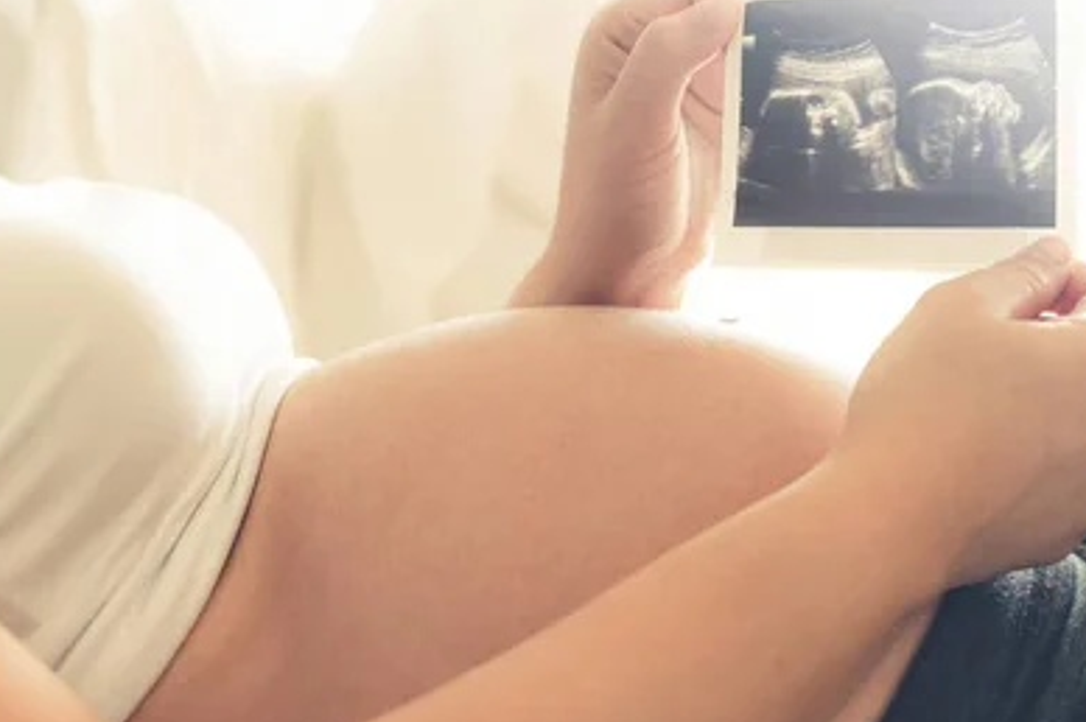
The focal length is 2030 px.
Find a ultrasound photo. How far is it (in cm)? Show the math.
Position in the image: (899, 110)
Edge pixels: (740, 124), (1056, 96)
Span in the image = √((1056 - 740)² + (124 - 96)²) = 317 px
True span ≈ 9.8 cm
Distance from the camera = focal length × true span / span in the image = 2030 × 9.8 / 317 = 62.8 cm
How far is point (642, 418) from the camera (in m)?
0.592
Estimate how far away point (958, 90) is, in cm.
62.1
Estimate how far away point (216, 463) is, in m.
0.612
